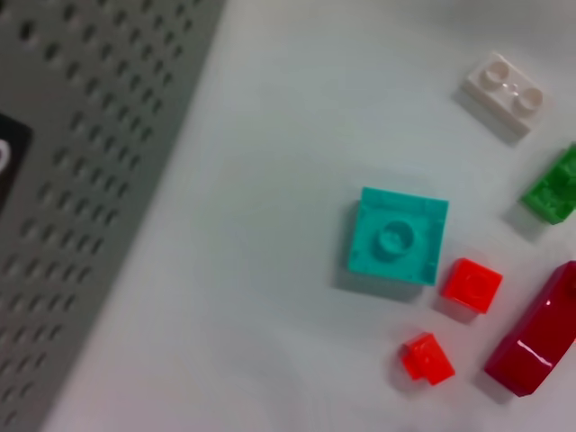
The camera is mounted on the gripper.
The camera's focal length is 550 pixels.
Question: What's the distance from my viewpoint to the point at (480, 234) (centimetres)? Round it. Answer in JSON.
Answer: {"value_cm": 21}

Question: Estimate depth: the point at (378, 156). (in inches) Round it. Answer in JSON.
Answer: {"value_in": 9}

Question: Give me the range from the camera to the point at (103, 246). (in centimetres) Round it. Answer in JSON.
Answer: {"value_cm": 19}

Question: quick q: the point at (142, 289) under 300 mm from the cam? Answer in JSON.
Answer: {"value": true}

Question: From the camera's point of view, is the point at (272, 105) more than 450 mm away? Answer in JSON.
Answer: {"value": false}

